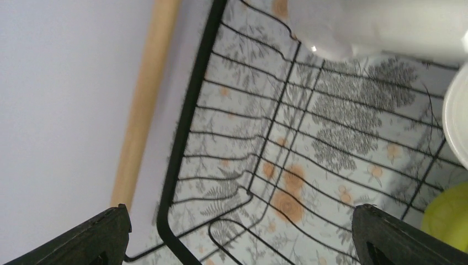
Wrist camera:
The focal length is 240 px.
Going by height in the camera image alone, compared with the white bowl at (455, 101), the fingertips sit lower.
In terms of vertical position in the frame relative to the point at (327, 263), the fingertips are further up.
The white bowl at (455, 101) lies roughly 7.1 in from the fingertips.
